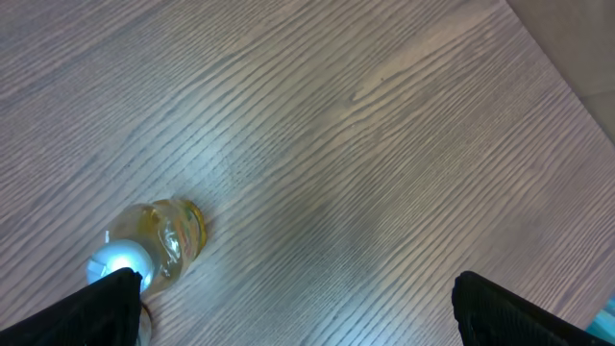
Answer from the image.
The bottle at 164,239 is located 13.6 cm from the end effector's fingertips.
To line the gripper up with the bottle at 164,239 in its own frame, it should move 9.0 cm to the left and 5.0 cm down.
